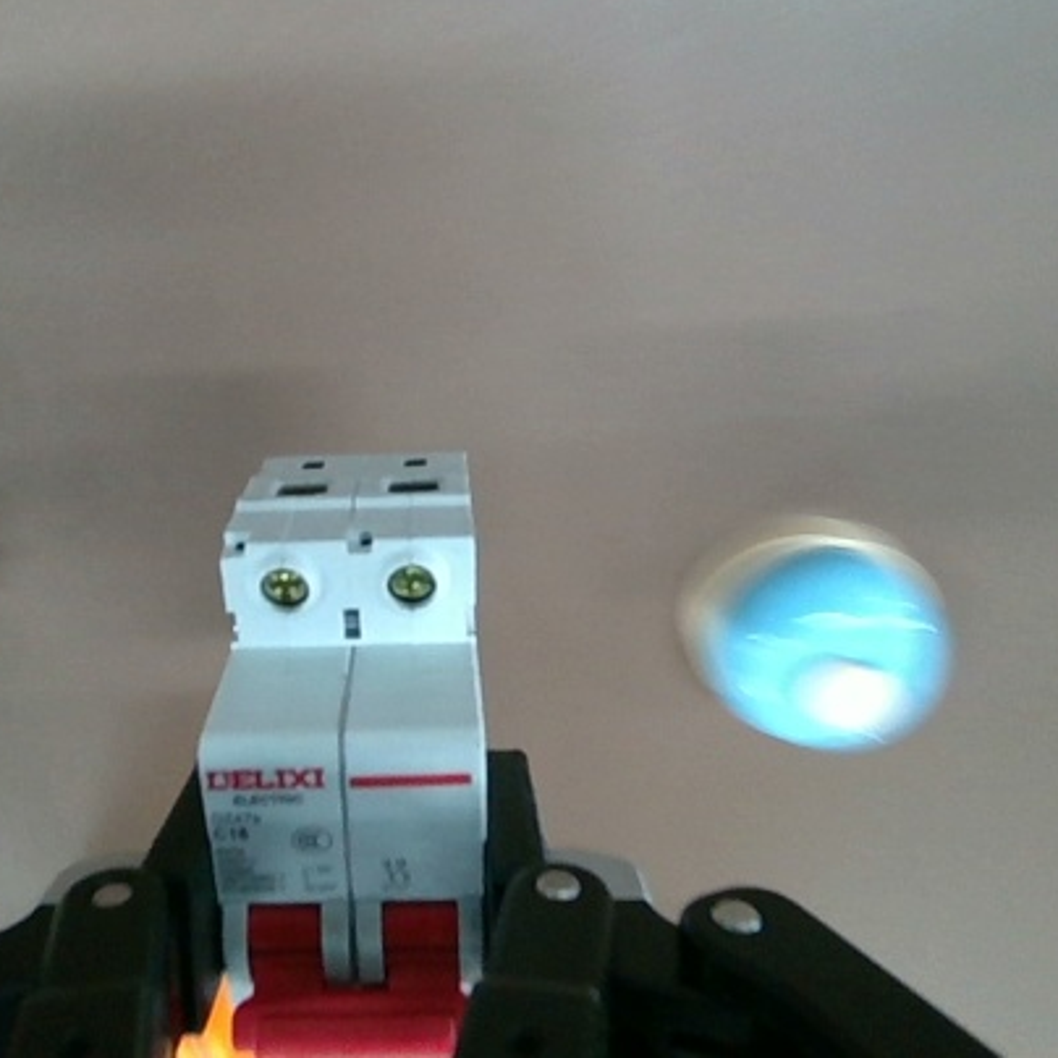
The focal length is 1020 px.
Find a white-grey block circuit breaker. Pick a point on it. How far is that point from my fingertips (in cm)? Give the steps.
Where the fingertips would meet: pixel (360, 802), depth ≈ 16.4 cm
White-grey block circuit breaker: pixel (344, 742), depth ≈ 12.6 cm
Ahead = object depth − fingertip depth = 12.6 − 16.4 = -3.8 cm
Right of the fingertips ≈ 0.0 cm
Down from the fingertips ≈ -2.1 cm
Total distance = √(ahead² + right² + down²) = √((-3.8)² + 0.0² + (-2.1)²) = 4.3 cm
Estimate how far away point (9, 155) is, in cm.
25.9
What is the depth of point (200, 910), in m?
0.125
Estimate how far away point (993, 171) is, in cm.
25.4
